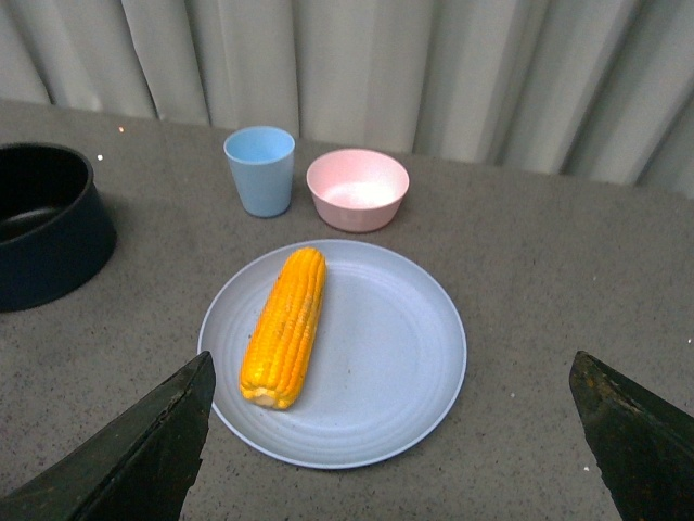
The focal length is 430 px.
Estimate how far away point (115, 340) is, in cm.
39.4
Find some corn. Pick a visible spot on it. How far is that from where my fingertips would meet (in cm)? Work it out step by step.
Where the fingertips would meet: pixel (381, 362), depth ≈ 10.0 cm
Corn: pixel (285, 322), depth ≈ 34.7 cm
Forward = object depth − fingertip depth = 34.7 − 10.0 = 24.7 cm
Right of the fingertips ≈ -5.7 cm
Down from the fingertips ≈ 2.3 cm
Distance = √(forward² + right² + down²) = √(24.7² + (-5.7)² + 2.3²) = 25.5 cm
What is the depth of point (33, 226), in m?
0.489
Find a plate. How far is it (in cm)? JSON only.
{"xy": [369, 358], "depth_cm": 38.1}
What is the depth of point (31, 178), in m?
0.476
